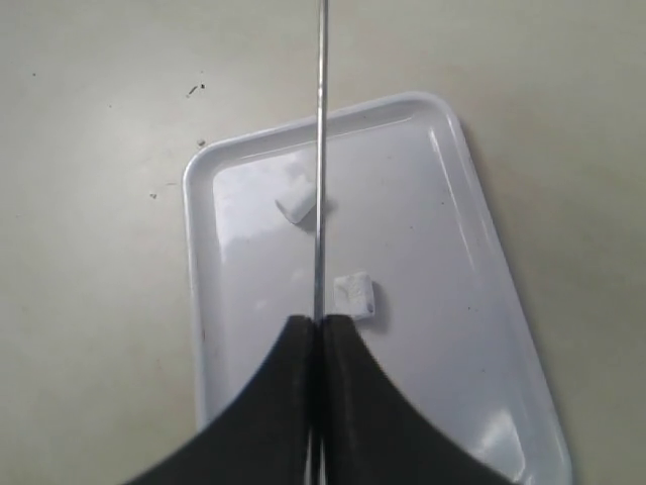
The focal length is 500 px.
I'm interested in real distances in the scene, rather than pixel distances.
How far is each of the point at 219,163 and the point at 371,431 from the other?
279 mm

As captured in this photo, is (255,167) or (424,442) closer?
(424,442)

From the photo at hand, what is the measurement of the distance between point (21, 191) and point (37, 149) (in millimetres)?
34

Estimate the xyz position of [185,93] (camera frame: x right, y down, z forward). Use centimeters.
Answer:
(-9.8, -9.3, 35.9)

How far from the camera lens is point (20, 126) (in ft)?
1.24

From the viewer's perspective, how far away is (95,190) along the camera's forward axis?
34.8 cm

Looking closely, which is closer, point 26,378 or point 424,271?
point 424,271

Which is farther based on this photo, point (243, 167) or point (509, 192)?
point (243, 167)

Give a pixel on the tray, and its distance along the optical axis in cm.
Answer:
(454,304), 28.2 cm

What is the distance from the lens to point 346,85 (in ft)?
1.11

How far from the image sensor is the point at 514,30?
1.097ft

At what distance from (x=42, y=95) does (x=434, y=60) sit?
0.29 metres

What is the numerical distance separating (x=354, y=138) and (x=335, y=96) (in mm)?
37

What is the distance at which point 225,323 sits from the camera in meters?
0.30

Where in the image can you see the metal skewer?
[320,152]

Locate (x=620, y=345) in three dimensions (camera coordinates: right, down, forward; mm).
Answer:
(159, 65, 268)

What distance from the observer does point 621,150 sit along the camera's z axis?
301 millimetres

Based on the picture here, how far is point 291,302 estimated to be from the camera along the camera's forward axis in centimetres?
29.8

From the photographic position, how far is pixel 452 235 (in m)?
0.29
